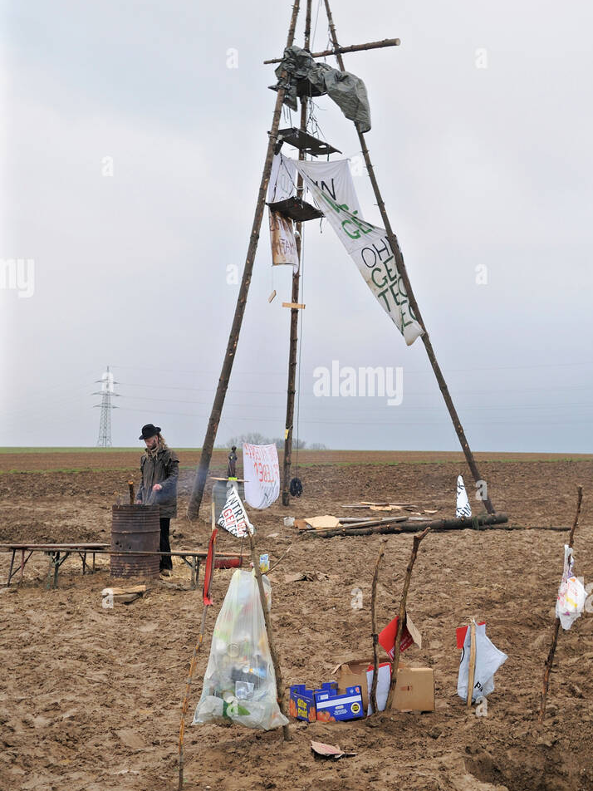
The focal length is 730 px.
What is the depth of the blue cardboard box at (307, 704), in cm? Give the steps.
Opposite edges: (289, 691), (337, 691)
Physical span ≈ 35.8 cm
Span in the image = 337 − 289 = 48 px
Distance = focal length × physical span ÷ span in the image = 730 × 35.8 ÷ 48 = 544.5 cm
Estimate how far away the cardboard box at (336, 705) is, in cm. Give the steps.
Opposite edges: (315, 703), (363, 703)
Physical span ≈ 34.6 cm
Span in the image = 363 − 315 = 48 px
Distance = focal length × physical span ÷ span in the image = 730 × 34.6 ÷ 48 = 526.2 cm
